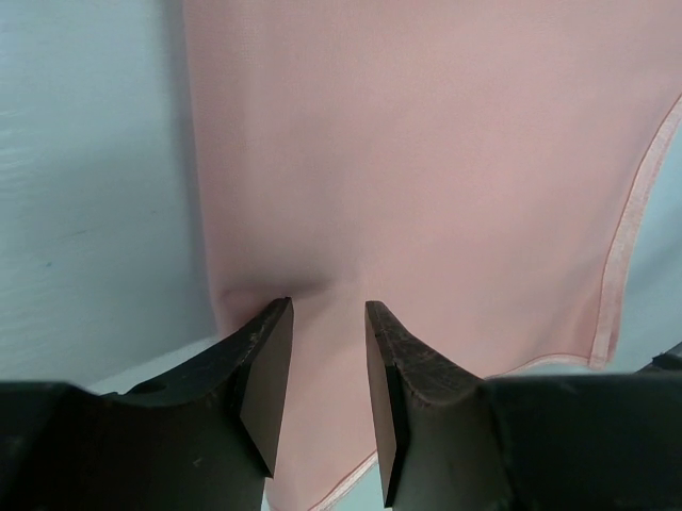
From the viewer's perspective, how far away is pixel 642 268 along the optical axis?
0.317 meters

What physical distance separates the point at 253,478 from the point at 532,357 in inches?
9.57

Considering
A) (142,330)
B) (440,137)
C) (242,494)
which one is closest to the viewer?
(242,494)

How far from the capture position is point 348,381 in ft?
0.627

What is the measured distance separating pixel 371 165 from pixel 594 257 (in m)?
0.195

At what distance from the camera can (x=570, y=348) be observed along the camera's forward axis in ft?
1.025

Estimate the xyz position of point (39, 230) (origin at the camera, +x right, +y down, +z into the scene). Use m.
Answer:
(-0.076, -0.008, 0.103)

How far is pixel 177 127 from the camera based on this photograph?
0.107m

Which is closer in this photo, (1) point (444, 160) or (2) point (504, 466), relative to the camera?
(2) point (504, 466)

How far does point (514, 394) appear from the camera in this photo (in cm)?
3.4

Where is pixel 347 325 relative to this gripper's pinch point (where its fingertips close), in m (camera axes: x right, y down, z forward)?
(0.007, 0.010, 0.023)

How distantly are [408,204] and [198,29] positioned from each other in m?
0.091

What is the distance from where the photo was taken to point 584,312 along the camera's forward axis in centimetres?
29.5

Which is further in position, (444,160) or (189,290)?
(444,160)

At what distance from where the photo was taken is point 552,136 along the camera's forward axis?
0.604 feet

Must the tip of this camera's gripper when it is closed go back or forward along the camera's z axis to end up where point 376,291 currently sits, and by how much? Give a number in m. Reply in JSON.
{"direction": "forward", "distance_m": 0.022}

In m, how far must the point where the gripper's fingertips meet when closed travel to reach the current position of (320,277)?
0.011

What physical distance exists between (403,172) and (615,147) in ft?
0.456

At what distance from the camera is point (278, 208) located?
0.131 meters

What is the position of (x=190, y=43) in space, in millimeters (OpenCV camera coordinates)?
(-37, -52, 98)

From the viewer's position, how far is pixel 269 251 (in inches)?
5.36

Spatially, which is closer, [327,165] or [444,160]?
[327,165]

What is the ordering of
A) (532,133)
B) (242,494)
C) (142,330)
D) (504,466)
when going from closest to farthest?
1. (504,466)
2. (242,494)
3. (142,330)
4. (532,133)

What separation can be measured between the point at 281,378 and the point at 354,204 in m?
0.063

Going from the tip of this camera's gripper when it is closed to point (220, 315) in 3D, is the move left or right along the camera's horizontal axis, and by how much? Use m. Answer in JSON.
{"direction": "left", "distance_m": 0.036}

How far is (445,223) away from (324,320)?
0.213 ft

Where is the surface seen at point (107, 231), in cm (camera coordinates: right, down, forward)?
(-6.3, -0.8, 11.1)
